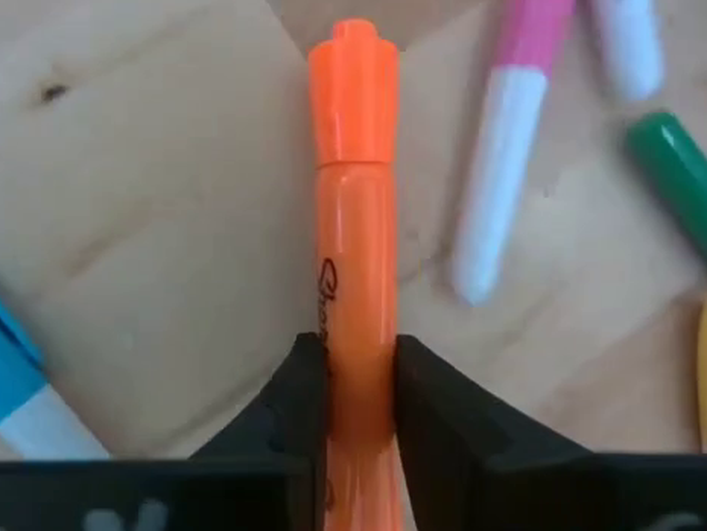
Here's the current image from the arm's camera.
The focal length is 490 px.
Quick one: depth of the surface at <697, 17>, in millimetres? Number only.
=> 125
Would you say the surface at <458, 472> or the surface at <190, 195> is farther from the camera?
=> surface at <190, 195>
Compute the depth of the pink-and-white marker @ <508, 158> in camera coordinates. Measure in millimetres. Number only.
=> 111
Can you tell how far the orange marker @ <351, 219> is from the camera, in millimetres? Number only.
=> 92
Which is more close to camera, the surface at <342, 117> or the surface at <514, 271>?
=> surface at <342, 117>
What distance is the surface at <63, 314> from the camera at, in millimetres? Number only.
=> 98
Judging from the image, how far is the surface at <514, 271> from the surface at <160, 340>, in millimetres? Number only.
=> 82
How far from the camera would you say the surface at <160, 340> is, in millimetres? Number only.
=> 103
